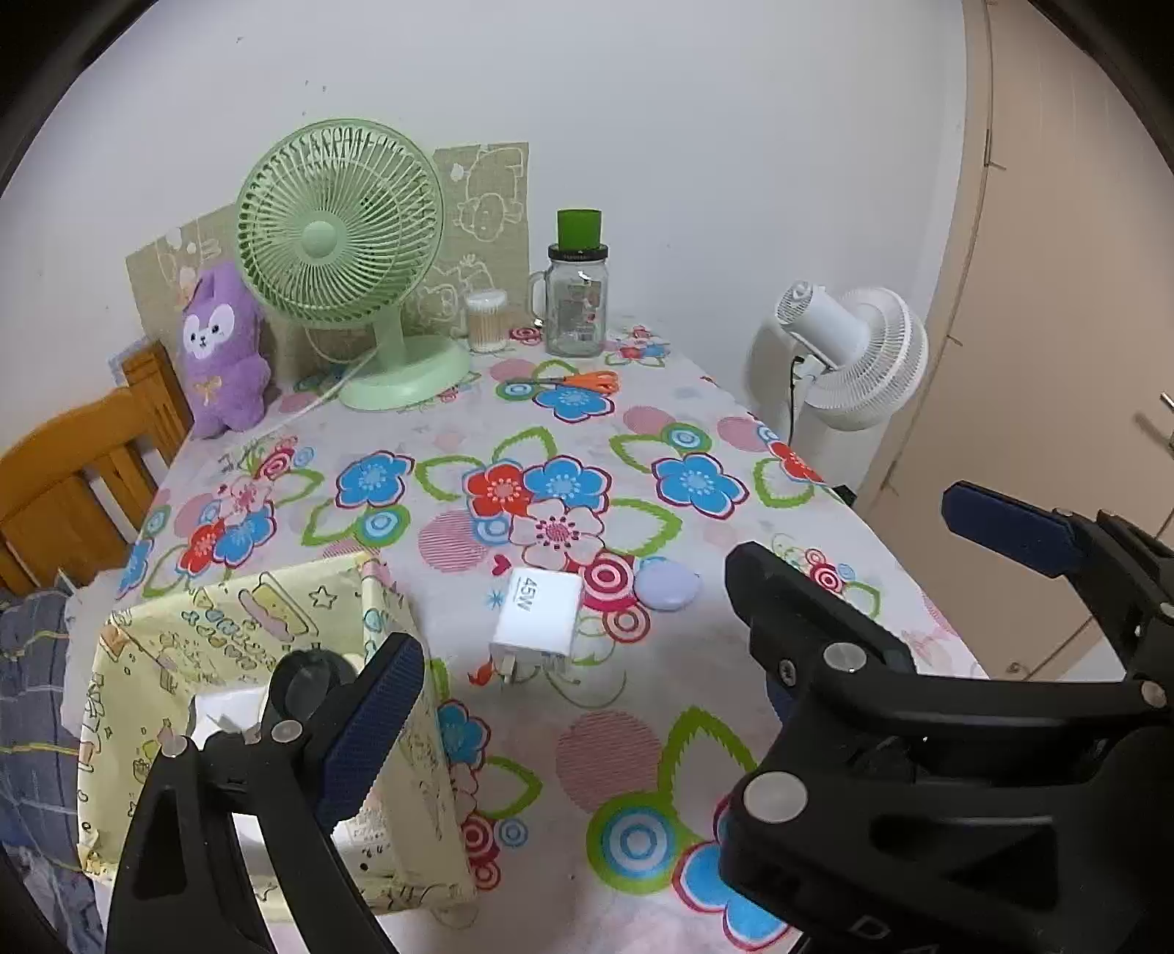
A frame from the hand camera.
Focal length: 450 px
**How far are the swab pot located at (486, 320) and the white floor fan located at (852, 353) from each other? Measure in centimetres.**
58.9 cm.

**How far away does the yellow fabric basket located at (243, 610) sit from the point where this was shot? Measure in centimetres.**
17.6 cm.

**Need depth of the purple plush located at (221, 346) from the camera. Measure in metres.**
0.378 m.

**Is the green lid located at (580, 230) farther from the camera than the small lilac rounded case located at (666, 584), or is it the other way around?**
The green lid.

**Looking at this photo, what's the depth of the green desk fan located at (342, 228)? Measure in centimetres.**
28.3 cm.

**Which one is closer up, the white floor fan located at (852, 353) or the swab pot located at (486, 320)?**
The swab pot.

